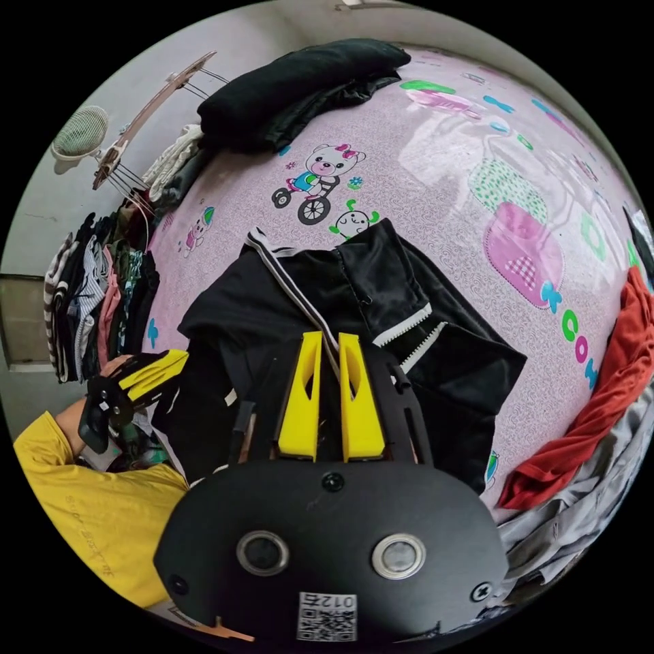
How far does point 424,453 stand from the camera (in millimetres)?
56

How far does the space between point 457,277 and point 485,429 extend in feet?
0.530

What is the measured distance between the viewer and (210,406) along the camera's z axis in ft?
0.933

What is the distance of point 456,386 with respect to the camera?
15.1 centimetres

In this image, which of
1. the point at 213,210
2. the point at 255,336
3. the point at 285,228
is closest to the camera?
the point at 255,336

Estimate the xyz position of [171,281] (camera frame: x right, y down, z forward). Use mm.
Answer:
(-410, -135, 388)

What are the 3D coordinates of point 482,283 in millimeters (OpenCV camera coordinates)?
(175, -56, 170)

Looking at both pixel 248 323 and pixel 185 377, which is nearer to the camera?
pixel 248 323

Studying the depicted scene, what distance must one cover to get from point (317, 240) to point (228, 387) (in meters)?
0.261

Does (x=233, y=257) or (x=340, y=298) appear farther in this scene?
(x=233, y=257)

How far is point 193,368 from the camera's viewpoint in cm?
29.8

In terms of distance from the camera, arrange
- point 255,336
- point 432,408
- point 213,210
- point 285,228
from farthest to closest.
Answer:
1. point 213,210
2. point 285,228
3. point 255,336
4. point 432,408

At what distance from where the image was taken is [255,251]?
233mm

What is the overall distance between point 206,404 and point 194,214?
46.9 centimetres

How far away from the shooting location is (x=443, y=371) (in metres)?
0.158

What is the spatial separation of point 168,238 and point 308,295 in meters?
0.588

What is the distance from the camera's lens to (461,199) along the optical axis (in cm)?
17.3

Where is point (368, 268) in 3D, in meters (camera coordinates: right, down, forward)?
(0.041, -0.064, 0.183)

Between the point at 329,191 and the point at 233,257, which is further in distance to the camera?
the point at 233,257

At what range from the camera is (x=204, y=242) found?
33.9 cm

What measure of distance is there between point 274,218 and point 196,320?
199 millimetres

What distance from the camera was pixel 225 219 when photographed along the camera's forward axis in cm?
31.7

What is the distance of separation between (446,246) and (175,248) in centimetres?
61.5
